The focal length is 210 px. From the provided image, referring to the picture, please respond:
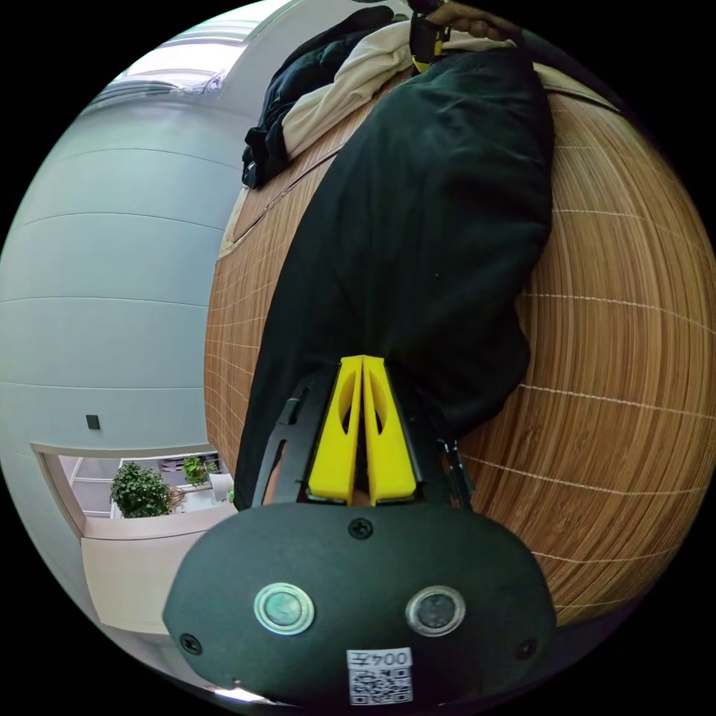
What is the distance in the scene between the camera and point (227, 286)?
68.9 centimetres

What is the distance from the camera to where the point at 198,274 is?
3.945 ft

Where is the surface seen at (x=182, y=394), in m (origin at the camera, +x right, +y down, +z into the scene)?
(-1.366, 0.227, 1.236)

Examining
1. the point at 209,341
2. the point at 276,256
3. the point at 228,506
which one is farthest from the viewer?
the point at 228,506

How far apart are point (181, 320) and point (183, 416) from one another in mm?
729

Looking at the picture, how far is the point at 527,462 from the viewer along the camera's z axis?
11.2 centimetres

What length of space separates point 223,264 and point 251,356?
0.611 metres

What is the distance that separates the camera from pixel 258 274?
0.444 m

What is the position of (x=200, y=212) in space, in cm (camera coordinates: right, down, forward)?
(-124.7, -116.6, 105.9)

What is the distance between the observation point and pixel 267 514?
0.047 meters

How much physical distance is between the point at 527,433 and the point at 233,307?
0.760 m

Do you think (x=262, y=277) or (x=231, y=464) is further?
(x=231, y=464)

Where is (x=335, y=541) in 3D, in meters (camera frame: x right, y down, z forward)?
(-0.007, 0.045, 0.042)

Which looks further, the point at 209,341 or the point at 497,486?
the point at 209,341

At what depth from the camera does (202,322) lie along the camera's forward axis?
1297 mm

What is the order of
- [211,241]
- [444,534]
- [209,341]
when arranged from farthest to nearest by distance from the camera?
[211,241] > [209,341] > [444,534]

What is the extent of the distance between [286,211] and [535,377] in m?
0.508

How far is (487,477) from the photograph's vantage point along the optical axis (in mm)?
131

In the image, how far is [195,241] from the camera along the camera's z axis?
1114 mm

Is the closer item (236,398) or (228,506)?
(236,398)

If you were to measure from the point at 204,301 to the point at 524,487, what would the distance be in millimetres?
1849

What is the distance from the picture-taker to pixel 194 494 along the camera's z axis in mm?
2126

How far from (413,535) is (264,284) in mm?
488
